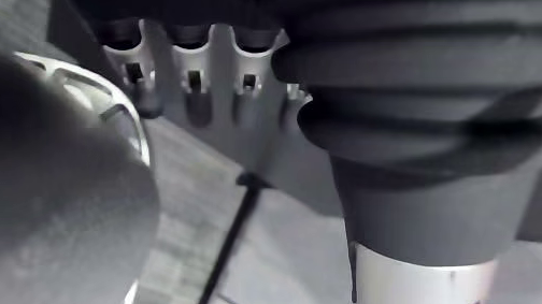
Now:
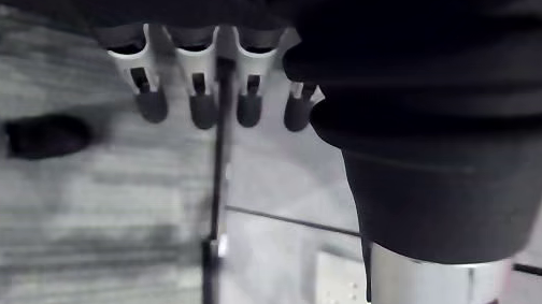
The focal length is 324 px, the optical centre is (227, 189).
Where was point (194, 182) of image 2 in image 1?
[198, 261]
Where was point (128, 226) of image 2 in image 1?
hidden
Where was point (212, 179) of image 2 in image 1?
[213, 265]
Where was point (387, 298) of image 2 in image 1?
on the gripper
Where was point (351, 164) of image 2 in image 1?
on the gripper
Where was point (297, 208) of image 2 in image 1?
out of view
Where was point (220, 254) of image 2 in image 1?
out of view
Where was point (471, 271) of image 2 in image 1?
on the gripper
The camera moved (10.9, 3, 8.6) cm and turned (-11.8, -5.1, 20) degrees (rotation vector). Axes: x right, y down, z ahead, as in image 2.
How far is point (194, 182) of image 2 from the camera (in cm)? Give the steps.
In image 1: (198, 261)
Lens distortion: small
With the camera's turn undone = (198, 261) rotated by (11.8, 5.1, -20) degrees = (241, 195)
Disparity in x = 241 - 194 = 47 px
Pixels from centre = 241 - 227 = 14 px
Depth = (focal length * move right - pixels from centre * move ahead) / disparity = (324 * 10.9 - 14 * 8.6) / 47 = (3531.6 - 120.4) / 47 = 3411.2 / 47 = 72.6 cm
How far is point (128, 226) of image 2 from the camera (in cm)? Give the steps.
In image 1: hidden, so can't triangulate
Estimated depth: about 67.5 cm
